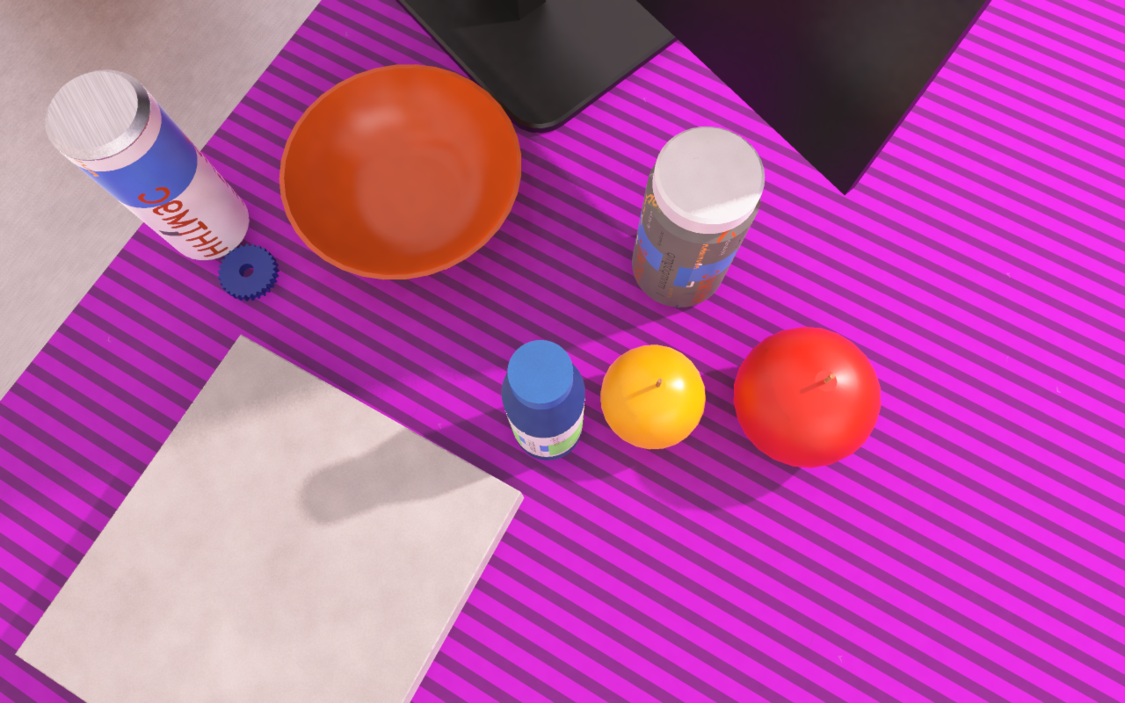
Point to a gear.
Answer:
[252,282]

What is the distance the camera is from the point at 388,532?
0.419 meters

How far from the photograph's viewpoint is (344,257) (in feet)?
1.558

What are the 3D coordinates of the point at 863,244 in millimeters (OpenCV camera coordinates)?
(200, -71, 503)

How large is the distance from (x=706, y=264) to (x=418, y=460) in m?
0.196

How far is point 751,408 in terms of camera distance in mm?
417

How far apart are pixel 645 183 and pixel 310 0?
130.3 cm

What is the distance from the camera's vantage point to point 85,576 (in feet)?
1.357

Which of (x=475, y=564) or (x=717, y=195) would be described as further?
(x=475, y=564)

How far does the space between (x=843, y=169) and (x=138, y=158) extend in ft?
1.215

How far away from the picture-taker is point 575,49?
53.7cm

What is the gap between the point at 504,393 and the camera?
14.84 inches

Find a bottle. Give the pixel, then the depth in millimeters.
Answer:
[544, 400], 341 millimeters

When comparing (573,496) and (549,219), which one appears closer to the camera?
(573,496)

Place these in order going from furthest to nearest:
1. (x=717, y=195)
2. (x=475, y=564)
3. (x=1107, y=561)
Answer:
(x=1107, y=561) → (x=475, y=564) → (x=717, y=195)

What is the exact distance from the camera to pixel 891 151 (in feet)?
1.716

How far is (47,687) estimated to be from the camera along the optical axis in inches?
16.90

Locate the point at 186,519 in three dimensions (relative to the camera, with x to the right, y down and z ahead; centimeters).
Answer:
(-21.0, 9.4, 42.2)

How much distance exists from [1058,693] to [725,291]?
0.297m
